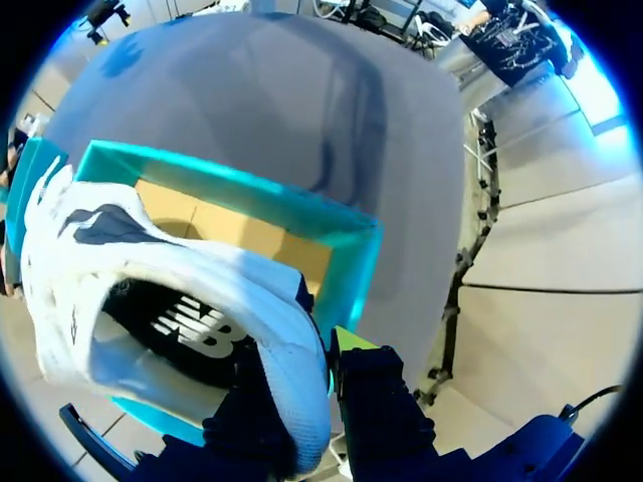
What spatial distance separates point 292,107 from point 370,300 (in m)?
0.349

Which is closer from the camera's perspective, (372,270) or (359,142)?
(372,270)

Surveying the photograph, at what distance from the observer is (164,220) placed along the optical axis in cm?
25.9

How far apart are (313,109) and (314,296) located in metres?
0.314

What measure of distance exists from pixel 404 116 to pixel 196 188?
0.404 metres

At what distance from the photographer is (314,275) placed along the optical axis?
0.964ft

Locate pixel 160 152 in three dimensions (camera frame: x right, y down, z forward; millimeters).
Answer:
(-149, -88, 142)

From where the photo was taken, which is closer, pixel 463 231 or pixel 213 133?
pixel 213 133

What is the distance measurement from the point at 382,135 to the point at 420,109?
0.156 meters

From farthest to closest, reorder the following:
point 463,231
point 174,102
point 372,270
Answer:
point 463,231, point 174,102, point 372,270

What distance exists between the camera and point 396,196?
334 millimetres

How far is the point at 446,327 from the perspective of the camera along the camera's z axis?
1163 mm

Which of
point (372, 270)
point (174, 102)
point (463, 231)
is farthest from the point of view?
point (463, 231)

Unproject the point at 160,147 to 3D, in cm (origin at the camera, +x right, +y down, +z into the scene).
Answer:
(-28.5, -17.7, 26.9)

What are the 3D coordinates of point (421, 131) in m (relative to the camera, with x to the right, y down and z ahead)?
(0.213, -0.241, 0.361)

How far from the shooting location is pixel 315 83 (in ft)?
1.076

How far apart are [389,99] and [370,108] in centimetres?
6.7

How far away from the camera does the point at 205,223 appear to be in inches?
10.70

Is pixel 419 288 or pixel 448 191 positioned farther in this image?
pixel 448 191

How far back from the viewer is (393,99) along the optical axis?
0.357 m

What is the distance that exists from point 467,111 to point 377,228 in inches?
63.68

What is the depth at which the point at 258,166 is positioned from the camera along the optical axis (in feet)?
0.977

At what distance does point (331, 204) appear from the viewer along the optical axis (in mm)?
166
